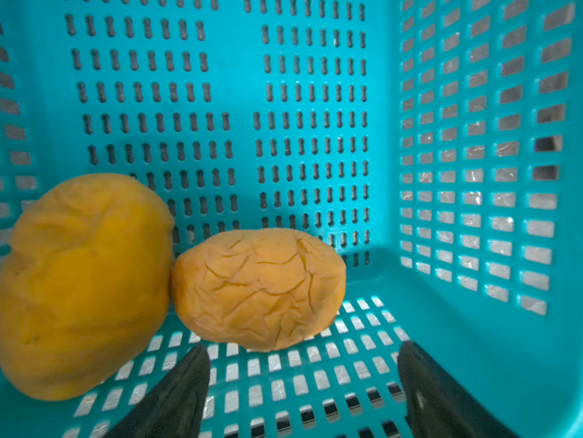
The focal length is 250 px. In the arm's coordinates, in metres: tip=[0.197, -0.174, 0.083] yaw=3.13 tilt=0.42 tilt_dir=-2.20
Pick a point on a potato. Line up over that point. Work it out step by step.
Potato: pixel (258, 290)
Going straight down, the gripper lands at: (289, 325)
Offset right in the picture ~ -0.014 m
Offset up in the picture ~ 0.017 m
Picture right, in the arm's axes = (cos(yaw), sin(yaw)) = (cos(3.13), sin(3.13)) = (-1.000, 0.012)
Picture up, in the arm's axes = (-sin(yaw), cos(yaw)) = (-0.012, -1.000)
Move = offset right * picture right + offset up * picture up = -0.014 * (-1.000, 0.012) + 0.017 * (-0.012, -1.000) = (0.014, -0.017) m
Target = tip + move = (0.197, -0.174) + (0.014, -0.017) = (0.211, -0.191) m
Distance to move = sqrt(0.014**2 + (-0.017)**2) = 0.022 m
Already lined up (within 0.02 m)? 0.022 >= 0.02, so no
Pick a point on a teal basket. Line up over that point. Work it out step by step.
Teal basket: pixel (430, 129)
Going straight down, the gripper lands at: (289, 325)
Offset right in the picture ~ 0.087 m
Offset up in the picture ~ 0.090 m
Picture right, in the arm's axes = (cos(yaw), sin(yaw)) = (cos(3.13), sin(3.13)) = (-1.000, 0.012)
Picture up, in the arm's axes = (-sin(yaw), cos(yaw)) = (-0.012, -1.000)
Move = offset right * picture right + offset up * picture up = 0.087 * (-1.000, 0.012) + 0.090 * (-0.012, -1.000) = (-0.088, -0.089) m
Target = tip + move = (0.197, -0.174) + (-0.088, -0.089) = (0.109, -0.263) m
Distance to move = sqrt((-0.088)**2 + (-0.089)**2) = 0.125 m
Already lined up (within 0.02 m)? 0.125 >= 0.02, so no
